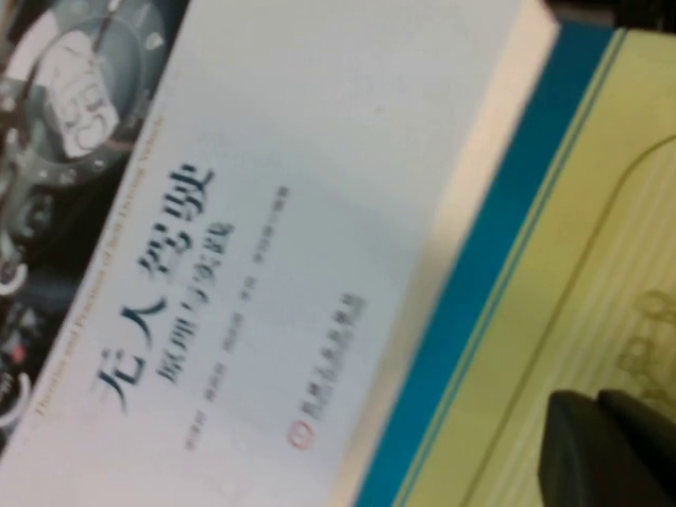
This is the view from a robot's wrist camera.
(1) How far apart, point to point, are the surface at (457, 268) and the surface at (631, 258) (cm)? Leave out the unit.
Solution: 3.8
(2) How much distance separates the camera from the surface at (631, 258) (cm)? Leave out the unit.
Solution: 13.4
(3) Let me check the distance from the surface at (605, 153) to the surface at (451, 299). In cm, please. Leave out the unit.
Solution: 4.6
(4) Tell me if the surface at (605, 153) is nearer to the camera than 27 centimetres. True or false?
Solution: true
